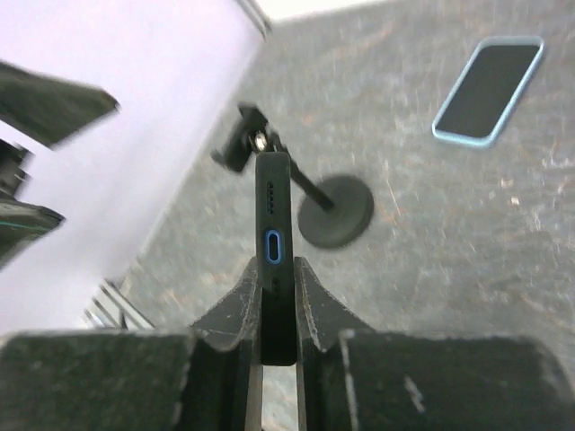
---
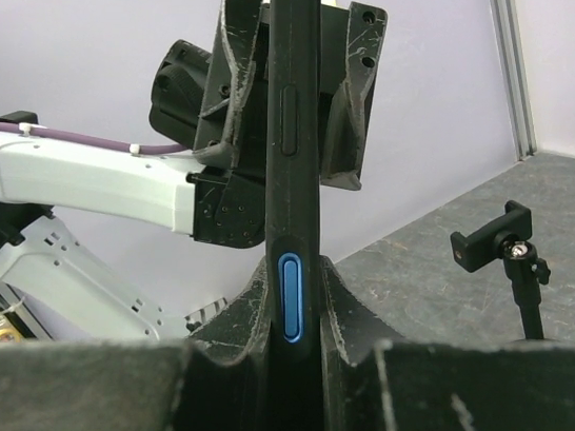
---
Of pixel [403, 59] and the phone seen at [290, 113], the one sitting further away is pixel [403, 59].
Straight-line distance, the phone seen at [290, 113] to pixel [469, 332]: fifty centimetres.
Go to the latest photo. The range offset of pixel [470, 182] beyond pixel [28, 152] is fifty-five centimetres.
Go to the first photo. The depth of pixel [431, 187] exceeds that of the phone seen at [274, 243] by thirty-one centimetres.
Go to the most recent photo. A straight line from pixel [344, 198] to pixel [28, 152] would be fifty-eight centimetres long.
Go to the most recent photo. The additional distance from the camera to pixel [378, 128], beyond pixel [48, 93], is seventeen centimetres.
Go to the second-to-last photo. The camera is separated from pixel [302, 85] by sixty-six centimetres.
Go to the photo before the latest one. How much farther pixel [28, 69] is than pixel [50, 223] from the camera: forty-four centimetres.
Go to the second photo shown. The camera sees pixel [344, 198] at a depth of eighty-two centimetres.
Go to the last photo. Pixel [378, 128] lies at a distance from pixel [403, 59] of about fourteen centimetres.
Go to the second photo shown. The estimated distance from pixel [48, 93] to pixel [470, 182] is eighty-one centimetres.
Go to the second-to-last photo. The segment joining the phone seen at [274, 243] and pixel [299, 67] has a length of sixty-five centimetres.
